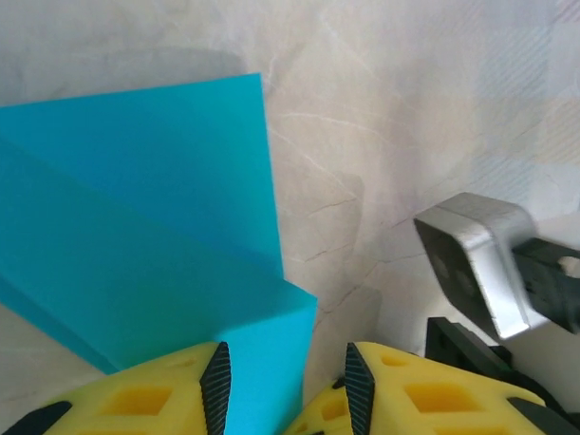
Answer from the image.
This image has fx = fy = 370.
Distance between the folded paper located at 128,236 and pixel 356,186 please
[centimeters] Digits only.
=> 8.6
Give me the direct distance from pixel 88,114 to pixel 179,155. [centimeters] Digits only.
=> 2.1
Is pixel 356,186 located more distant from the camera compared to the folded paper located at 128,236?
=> Yes
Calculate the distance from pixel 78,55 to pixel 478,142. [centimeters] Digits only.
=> 20.2
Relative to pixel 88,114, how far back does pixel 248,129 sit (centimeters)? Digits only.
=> 2.8
